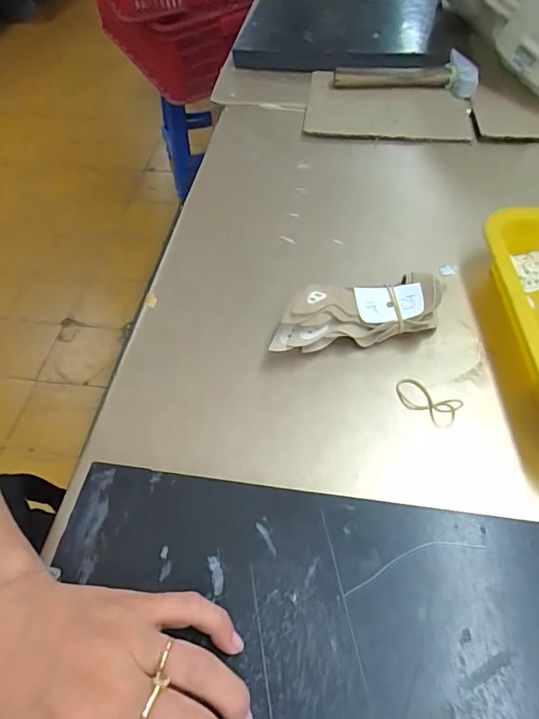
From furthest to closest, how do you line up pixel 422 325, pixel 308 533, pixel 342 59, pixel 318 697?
pixel 342 59
pixel 422 325
pixel 308 533
pixel 318 697

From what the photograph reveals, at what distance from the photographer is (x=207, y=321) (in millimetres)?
426

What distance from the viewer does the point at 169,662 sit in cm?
21.0

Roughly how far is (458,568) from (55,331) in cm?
131.9

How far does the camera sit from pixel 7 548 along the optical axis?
24.4cm

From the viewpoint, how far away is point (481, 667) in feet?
0.790

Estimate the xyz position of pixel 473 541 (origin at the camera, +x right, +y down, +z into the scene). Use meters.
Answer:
(0.117, 0.104, 0.277)

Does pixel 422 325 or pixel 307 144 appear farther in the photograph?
pixel 307 144

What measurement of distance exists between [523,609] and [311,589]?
0.112 m

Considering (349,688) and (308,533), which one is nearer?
(349,688)

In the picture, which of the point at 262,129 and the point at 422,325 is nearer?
the point at 422,325

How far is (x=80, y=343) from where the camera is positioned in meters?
1.350

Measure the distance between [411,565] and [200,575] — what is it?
11.9 cm

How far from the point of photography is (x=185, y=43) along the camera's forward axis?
43.95 inches

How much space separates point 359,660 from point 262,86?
2.306 feet

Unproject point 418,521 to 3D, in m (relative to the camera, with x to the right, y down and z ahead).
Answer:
(0.088, 0.096, 0.285)

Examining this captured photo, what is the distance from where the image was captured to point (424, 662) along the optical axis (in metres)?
0.244

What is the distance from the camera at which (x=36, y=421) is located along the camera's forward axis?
1225 millimetres

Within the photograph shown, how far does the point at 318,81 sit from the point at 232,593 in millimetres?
667

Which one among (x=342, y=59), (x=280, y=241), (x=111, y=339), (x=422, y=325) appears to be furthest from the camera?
(x=111, y=339)

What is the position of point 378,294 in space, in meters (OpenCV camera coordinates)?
(0.089, -0.053, 0.394)

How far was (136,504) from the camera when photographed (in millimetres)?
300

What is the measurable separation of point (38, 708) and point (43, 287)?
62.34 inches
